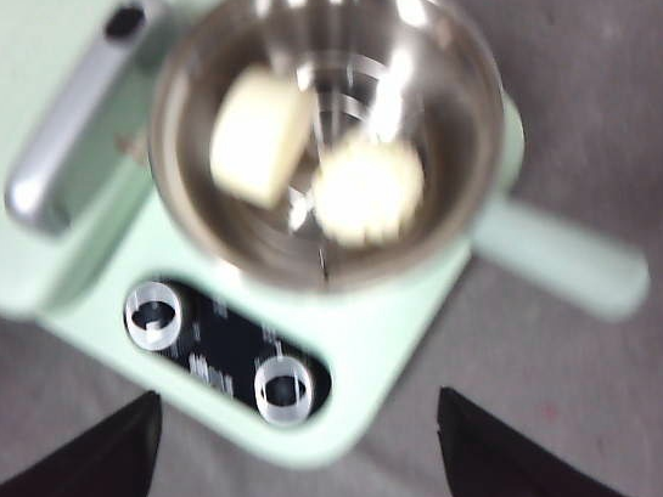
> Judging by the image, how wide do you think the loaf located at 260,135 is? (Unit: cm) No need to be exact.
About 4cm
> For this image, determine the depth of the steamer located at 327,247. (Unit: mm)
About 263mm
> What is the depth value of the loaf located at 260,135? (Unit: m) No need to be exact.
About 0.26m
